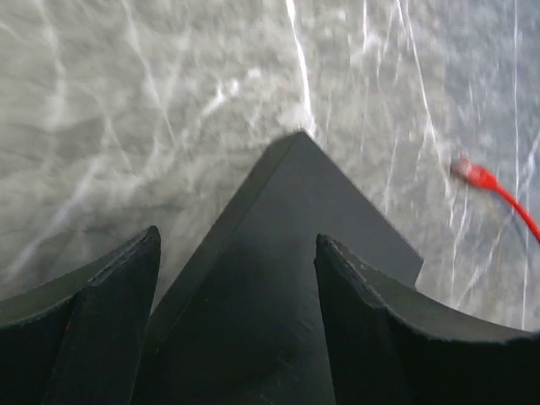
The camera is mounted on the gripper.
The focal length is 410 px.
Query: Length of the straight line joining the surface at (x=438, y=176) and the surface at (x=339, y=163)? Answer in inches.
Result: 3.8
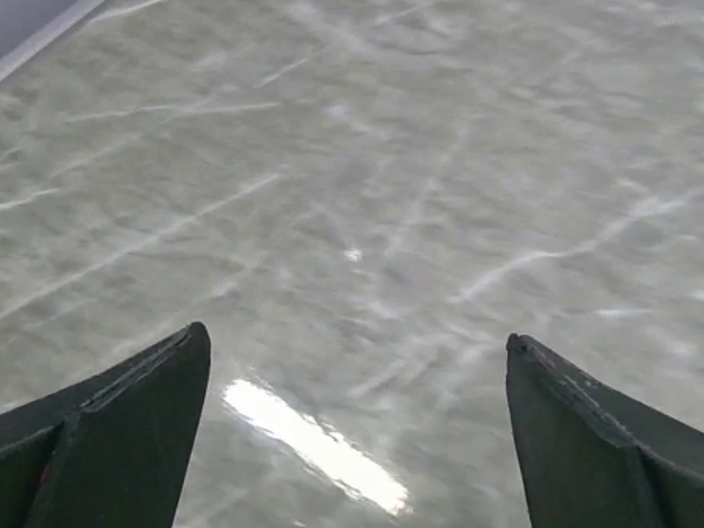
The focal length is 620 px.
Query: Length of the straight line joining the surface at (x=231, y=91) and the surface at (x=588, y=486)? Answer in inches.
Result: 9.7
